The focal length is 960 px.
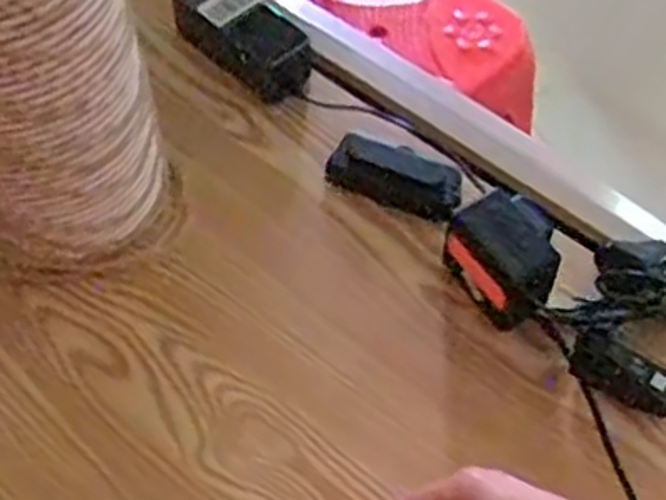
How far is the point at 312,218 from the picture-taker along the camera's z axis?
78.2 centimetres

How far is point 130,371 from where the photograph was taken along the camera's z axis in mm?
700

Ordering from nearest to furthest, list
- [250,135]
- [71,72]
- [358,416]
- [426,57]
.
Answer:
[71,72] < [358,416] < [250,135] < [426,57]

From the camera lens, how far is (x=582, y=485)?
65.7 cm

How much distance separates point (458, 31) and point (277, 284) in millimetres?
540

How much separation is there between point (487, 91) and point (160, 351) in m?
0.613

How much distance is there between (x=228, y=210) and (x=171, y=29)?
0.640 ft

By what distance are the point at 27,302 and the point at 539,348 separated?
384 millimetres

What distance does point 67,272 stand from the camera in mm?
749

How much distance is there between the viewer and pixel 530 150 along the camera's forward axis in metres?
0.810

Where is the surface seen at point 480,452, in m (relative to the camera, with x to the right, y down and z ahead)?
(0.105, 0.144, 0.672)

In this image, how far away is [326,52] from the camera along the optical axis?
0.879 meters

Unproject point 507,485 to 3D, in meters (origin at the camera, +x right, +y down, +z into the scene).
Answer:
(0.084, 0.114, 0.455)

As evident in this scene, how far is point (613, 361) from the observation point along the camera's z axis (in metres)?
0.686

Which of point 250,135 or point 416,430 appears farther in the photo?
point 250,135

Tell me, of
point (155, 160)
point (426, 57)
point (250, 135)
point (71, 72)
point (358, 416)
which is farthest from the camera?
point (426, 57)

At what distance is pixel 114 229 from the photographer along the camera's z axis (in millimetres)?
738

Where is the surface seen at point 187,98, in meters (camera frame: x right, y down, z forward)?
(-0.127, -0.132, 0.845)

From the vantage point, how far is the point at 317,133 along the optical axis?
82.5cm

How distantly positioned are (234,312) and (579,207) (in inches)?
11.88

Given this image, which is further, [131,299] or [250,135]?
[250,135]

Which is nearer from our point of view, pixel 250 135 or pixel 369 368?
pixel 369 368

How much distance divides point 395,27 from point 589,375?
61.5 centimetres
